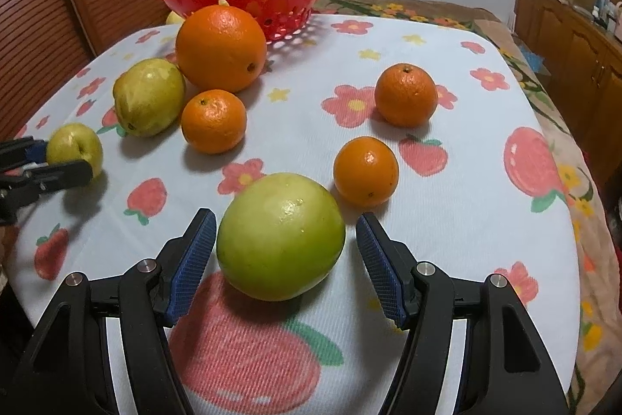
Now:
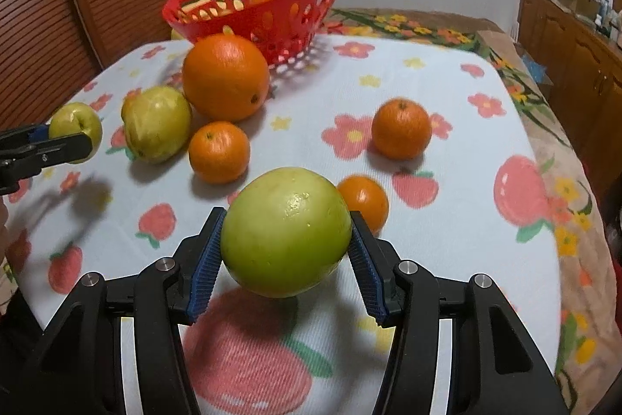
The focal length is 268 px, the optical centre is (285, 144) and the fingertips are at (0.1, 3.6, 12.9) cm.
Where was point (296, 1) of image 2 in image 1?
out of view
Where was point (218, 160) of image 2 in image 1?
[213, 127]
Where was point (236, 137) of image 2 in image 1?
[232, 104]
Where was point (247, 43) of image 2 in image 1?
[243, 13]
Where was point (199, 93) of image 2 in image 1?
[193, 62]
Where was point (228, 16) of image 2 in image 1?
out of view
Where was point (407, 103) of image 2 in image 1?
[411, 67]
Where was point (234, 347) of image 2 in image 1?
[230, 333]
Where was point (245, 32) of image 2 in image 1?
[241, 5]
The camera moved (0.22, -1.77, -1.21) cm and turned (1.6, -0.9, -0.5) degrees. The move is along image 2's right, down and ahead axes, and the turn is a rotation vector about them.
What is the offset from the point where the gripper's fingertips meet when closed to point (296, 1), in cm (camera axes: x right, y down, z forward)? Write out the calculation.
Match in image 1: out of view, so can't triangulate
Depth by eye ≈ 23.2 cm
Right of the camera ≈ 1.1 cm
Down from the camera ≈ -13.9 cm
From the fingertips = (right, down, depth) − fingertips = (1.1, -13.9, 23.2) − (0.1, 3.6, 12.9) = (1.0, -17.5, 10.3) cm
Between the fingers? no
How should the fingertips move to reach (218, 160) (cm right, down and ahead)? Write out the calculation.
Match in image 1: (213, 127)
Lens distortion: small
Corrected for the turn = (213, 127) rotated by (-1.6, 0.9, 0.5) degrees = (218, 134)
Shift in y = 134 − 160 = -26 px
Pixels from centre = 134 − 144 = -10 px
Depth = (focal length × move down − pixels from centre × move ahead) ÷ shift = (268 × (-1.77) − (-10) × (-1.21)) ÷ (-26) = (-474.36 − 12.1) ÷ (-26) = -486.46 ÷ (-26) = 18.7 cm
Right of the camera ≈ -4.8 cm
Down from the camera ≈ 1.2 cm
From the fingertips = (right, down, depth) − fingertips = (-4.8, 1.2, 18.7) − (0.1, 3.6, 12.9) = (-4.9, -2.4, 5.8) cm
Between the fingers? no
